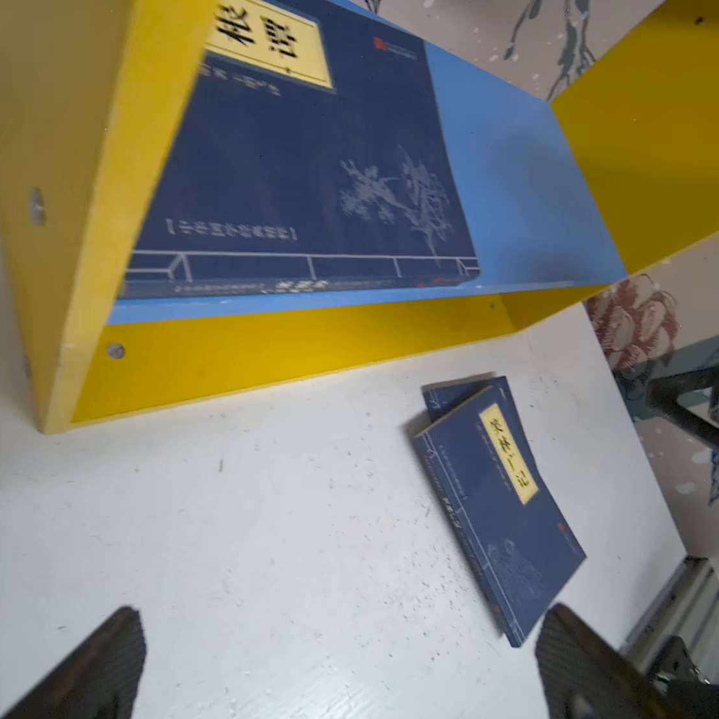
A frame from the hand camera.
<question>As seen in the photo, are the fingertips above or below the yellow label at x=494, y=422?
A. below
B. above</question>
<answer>A</answer>
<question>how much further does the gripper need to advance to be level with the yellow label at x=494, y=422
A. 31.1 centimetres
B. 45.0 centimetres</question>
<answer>A</answer>
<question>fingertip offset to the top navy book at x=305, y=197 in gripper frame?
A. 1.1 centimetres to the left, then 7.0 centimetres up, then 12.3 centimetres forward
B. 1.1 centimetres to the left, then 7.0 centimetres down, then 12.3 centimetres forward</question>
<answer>A</answer>
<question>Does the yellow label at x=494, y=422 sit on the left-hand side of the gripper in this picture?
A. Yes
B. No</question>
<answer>B</answer>
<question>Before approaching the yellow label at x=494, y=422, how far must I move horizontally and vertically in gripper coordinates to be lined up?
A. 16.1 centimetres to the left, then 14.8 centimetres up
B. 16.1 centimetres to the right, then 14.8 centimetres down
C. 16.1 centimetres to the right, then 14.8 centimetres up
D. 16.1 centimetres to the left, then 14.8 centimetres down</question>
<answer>B</answer>
